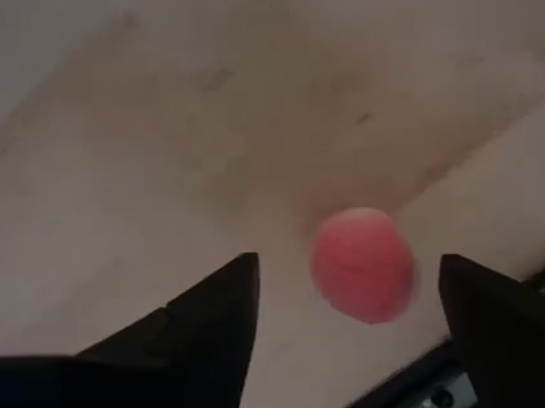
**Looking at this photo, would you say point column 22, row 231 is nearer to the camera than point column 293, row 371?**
Yes.

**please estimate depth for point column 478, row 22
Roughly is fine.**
Around 11 cm.

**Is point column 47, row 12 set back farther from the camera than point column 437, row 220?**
No.

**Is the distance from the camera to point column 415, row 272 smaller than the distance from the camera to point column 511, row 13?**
No.

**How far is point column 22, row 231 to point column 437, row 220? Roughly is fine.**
Around 13 cm.

